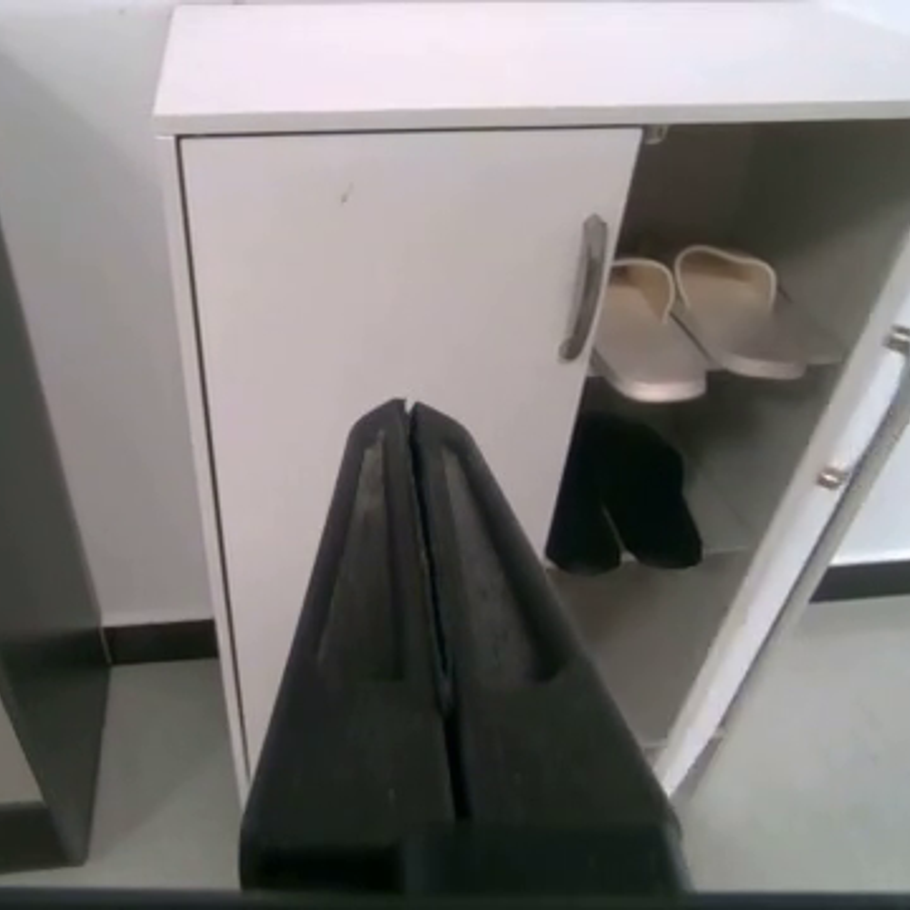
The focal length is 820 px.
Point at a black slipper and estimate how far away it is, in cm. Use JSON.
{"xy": [638, 458], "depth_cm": 85.3}
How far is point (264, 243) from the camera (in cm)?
52.0
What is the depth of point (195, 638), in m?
1.106
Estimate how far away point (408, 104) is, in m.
0.478
